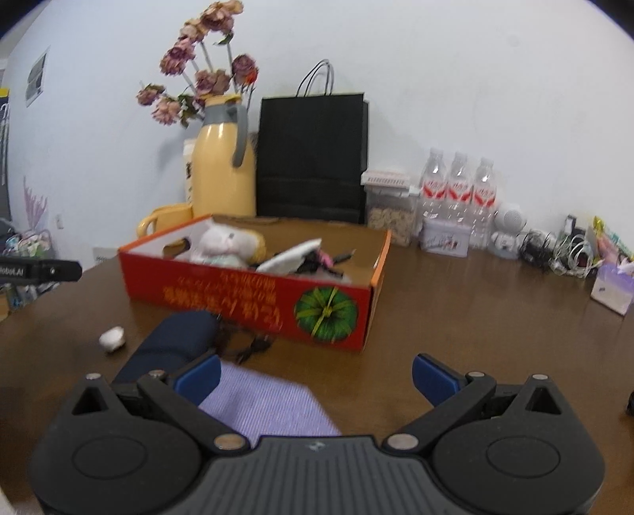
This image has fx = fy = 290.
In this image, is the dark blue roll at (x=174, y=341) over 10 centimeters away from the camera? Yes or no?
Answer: yes
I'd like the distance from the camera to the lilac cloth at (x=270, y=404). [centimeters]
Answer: 19.3
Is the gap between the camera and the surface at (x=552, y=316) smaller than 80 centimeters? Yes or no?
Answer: yes
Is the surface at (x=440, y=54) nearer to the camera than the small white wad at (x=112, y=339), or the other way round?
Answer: small white wad at (x=112, y=339)
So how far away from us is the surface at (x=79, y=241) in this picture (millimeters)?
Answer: 1129
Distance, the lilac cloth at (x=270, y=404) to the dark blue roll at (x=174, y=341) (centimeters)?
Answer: 9.1
